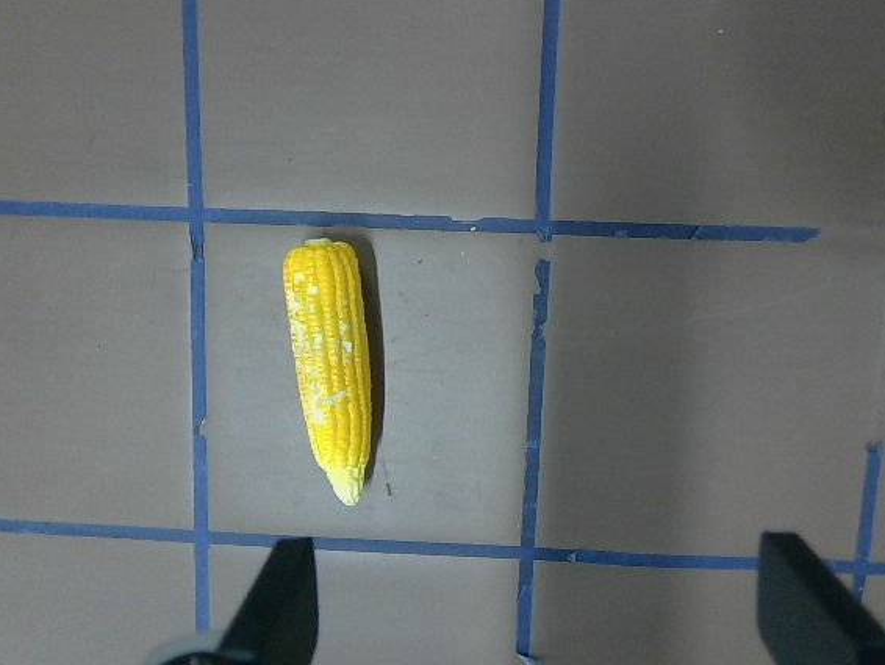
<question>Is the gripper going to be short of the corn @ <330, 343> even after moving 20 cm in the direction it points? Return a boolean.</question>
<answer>true</answer>
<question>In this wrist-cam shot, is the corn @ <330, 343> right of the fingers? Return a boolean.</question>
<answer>false</answer>
